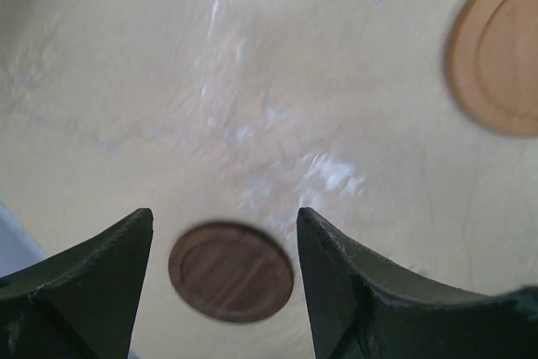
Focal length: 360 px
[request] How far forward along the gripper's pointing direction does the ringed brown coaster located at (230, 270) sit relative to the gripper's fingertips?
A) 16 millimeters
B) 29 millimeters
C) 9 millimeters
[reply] B
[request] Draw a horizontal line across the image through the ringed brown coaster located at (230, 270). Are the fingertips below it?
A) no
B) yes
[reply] A
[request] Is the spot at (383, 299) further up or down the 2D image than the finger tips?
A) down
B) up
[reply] A
